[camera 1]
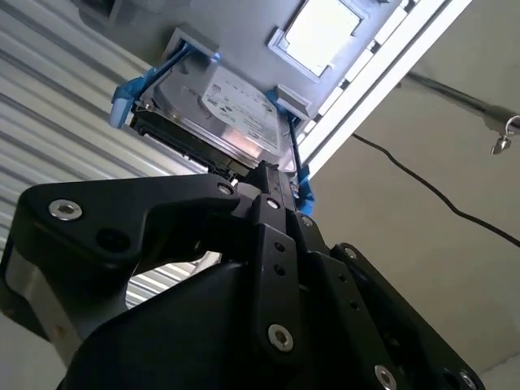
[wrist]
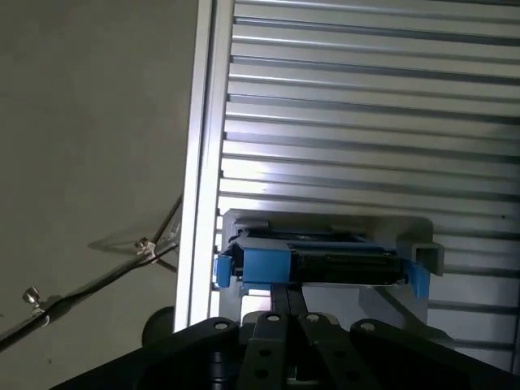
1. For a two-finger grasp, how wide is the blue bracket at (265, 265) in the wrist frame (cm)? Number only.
2.6
